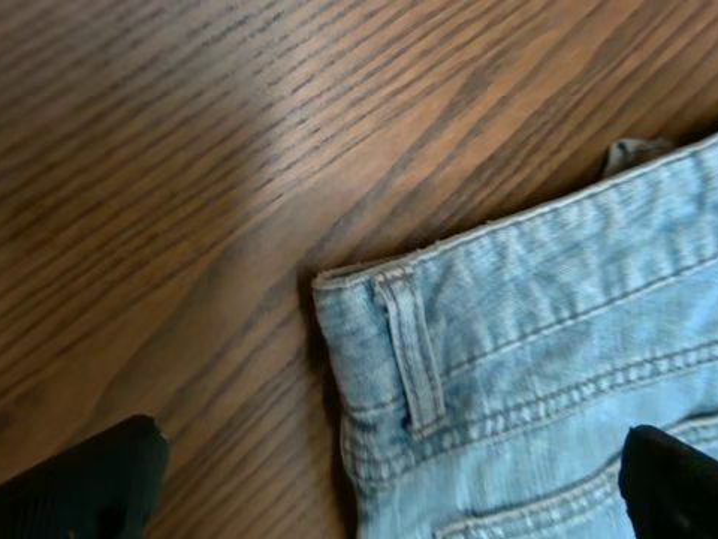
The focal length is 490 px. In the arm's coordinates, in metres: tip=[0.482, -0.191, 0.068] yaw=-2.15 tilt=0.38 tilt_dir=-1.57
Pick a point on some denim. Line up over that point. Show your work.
Denim: pixel (652, 304)
Where the gripper would land: (336, 348)
Offset right in the image ≈ 0.113 m
Offset up in the image ≈ 0.004 m
Image right, in the arm's axes = (cos(yaw), sin(yaw)) = (cos(-2.15), sin(-2.15)) = (-0.547, -0.837)
Image up, in the arm's axes = (-sin(yaw), cos(yaw)) = (0.837, -0.547)
Move = offset right * image right + offset up * image up = 0.113 * (-0.547, -0.837) + 0.004 * (0.837, -0.547) = (-0.058, -0.097) m
Goal = tip + move = (0.482, -0.191) + (-0.058, -0.097) = (0.424, -0.288) m
Distance to move = sqrt((-0.058)^2 + (-0.097)^2) = 0.113 m
Lined up before moving (within 0.02 m)? 0.113 >= 0.02, so no
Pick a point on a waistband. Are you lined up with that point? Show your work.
Waistband: pixel (427, 312)
Where the gripper would land: (336, 348)
Offset right in the image ≈ 0.028 m
Offset up in the image ≈ 0.009 m
Image right, in the arm's axes = (cos(yaw), sin(yaw)) = (cos(-2.15), sin(-2.15)) = (-0.547, -0.837)
Image up, in the arm's axes = (-sin(yaw), cos(yaw)) = (0.837, -0.547)
Move = offset right * image right + offset up * image up = 0.028 * (-0.547, -0.837) + 0.009 * (0.837, -0.547) = (-0.008, -0.028) m
Goal = tip + move = (0.482, -0.191) + (-0.008, -0.028) = (0.474, -0.219) m
Distance to move = sqrt((-0.008)^2 + (-0.028)^2) = 0.029 m
Lined up (within 0.02 m)? 0.029 >= 0.02, so no
